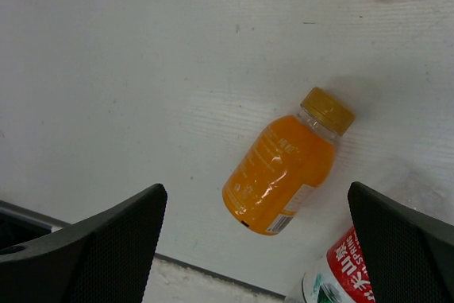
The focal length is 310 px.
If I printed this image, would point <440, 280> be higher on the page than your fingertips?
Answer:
No.
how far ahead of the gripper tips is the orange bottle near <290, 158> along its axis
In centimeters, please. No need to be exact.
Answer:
About 5 cm.
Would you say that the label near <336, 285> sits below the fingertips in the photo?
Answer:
Yes.
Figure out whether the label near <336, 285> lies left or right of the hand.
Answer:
Right.
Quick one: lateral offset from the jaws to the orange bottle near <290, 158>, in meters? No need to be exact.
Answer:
0.02 m to the right.
